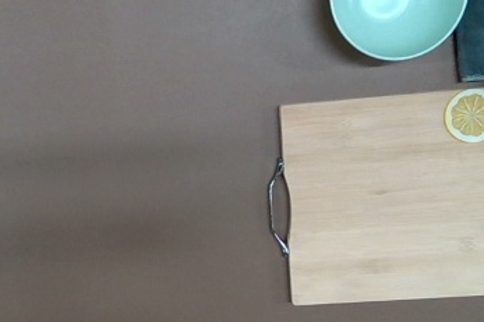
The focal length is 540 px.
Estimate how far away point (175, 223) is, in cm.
64.0
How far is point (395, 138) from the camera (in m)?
0.594
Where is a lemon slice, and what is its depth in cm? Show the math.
Position in the image: (474, 110)
Edges: (473, 89), (473, 141)
Span in the image = 141 − 89 = 52 px
Real span ≈ 5.6 cm
Distance = focal length × real span ÷ span in the image = 540 × 5.6 ÷ 52 = 58.2 cm
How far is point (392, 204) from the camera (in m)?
0.606
